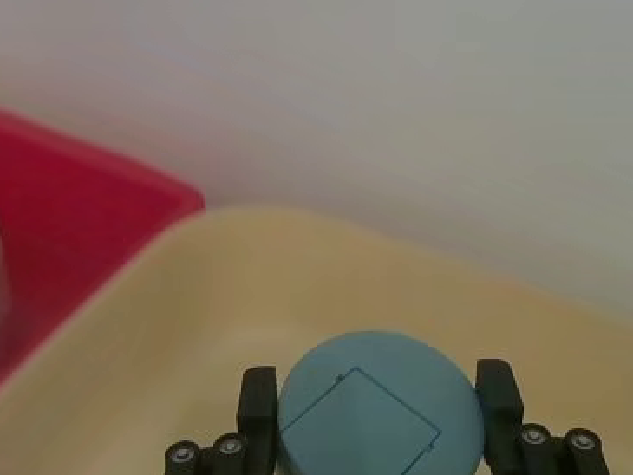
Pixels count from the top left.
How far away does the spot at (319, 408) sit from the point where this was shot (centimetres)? 15.7 cm from the camera.
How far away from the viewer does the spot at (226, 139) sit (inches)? 15.0 in, roughly.
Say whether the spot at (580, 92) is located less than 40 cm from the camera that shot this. yes
